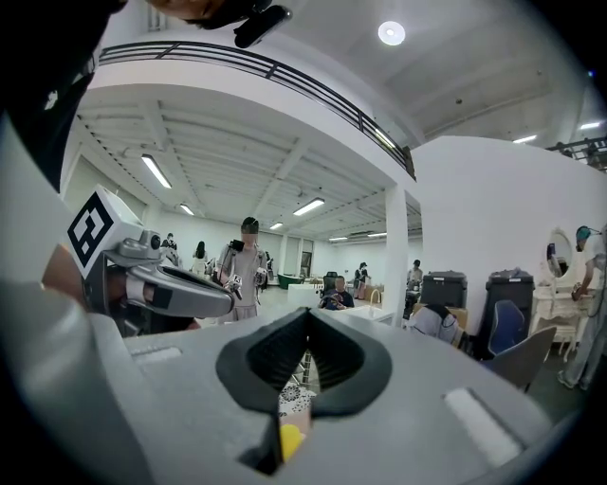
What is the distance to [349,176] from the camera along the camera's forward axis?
2.265 metres

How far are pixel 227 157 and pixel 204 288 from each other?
2.447m

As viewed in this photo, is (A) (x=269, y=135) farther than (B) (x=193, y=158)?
No

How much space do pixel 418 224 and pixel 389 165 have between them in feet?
9.875

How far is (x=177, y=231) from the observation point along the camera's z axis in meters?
4.084

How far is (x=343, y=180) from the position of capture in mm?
2402

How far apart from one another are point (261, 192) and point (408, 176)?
9.670 feet

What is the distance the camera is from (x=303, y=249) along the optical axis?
5383 millimetres

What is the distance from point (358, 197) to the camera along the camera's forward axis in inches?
116.15

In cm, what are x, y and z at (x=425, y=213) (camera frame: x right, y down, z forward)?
(211.8, -41.4, 213.9)

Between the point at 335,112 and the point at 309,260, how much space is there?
4.608 meters

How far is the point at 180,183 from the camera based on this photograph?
2.462 meters

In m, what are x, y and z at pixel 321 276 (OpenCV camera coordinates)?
(0.485, 1.537, 5.355)

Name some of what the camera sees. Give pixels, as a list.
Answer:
- corn cob (290, 441)

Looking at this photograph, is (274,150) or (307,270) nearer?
(274,150)

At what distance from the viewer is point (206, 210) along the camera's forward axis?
4.282 m

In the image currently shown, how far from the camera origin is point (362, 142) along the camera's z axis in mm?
1524

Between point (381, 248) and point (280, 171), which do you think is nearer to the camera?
point (280, 171)
